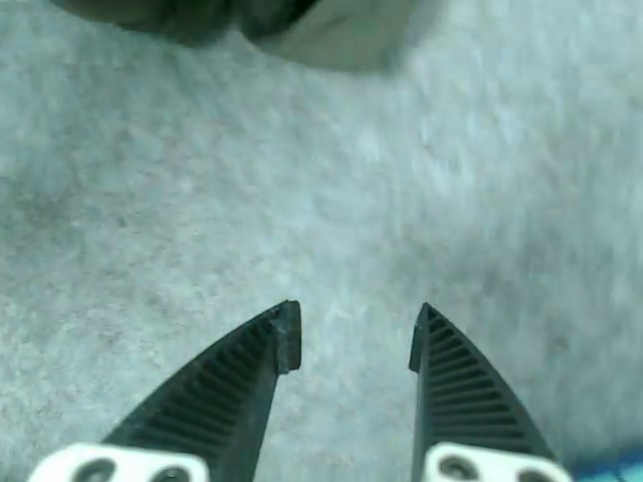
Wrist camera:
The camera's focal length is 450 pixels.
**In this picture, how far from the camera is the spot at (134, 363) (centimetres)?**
I'd say 21 cm.

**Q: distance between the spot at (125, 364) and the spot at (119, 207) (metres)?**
It's about 0.07 m.

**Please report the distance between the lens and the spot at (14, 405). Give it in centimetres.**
Close to 21 cm.

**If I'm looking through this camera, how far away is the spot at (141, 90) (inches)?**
7 in, roughly.

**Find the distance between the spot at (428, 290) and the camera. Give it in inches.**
Its depth is about 8 in.

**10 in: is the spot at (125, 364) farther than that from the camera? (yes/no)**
no

